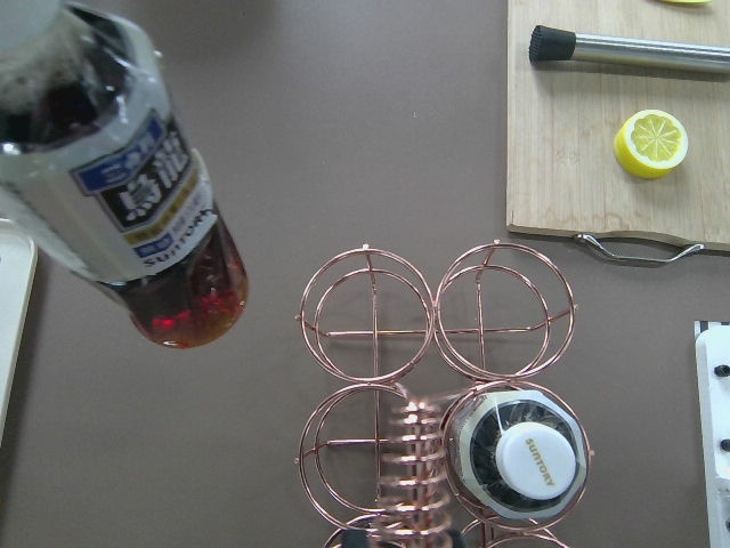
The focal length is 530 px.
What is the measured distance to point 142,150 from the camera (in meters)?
0.16

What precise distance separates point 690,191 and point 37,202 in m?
0.52

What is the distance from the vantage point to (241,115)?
514 mm

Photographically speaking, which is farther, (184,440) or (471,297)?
(471,297)

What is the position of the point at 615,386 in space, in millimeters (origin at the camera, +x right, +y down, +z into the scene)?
(212, 93, 451)

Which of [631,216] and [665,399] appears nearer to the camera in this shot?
[665,399]

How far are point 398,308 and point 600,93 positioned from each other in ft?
0.97

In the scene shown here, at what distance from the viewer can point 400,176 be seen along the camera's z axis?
1.640 feet

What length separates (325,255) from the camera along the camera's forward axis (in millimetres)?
478

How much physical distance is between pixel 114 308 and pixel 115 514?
0.17 metres

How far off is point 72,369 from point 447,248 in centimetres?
33.9

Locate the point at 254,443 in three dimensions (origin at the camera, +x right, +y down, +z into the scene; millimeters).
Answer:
(-90, 136, 433)

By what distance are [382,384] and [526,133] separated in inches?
10.76

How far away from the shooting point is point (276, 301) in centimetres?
46.5

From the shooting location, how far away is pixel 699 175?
0.49m

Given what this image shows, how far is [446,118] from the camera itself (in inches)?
20.39

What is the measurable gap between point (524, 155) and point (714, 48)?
0.22 meters

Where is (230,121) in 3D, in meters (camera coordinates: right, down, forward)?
(-0.130, -0.150, 0.511)

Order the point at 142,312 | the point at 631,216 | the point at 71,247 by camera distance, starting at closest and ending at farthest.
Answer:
the point at 71,247
the point at 142,312
the point at 631,216

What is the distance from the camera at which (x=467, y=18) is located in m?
0.55

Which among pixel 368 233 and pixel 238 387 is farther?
pixel 368 233

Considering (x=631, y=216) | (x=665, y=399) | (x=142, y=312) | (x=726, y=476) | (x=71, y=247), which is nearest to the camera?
(x=71, y=247)

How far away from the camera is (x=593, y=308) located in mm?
469
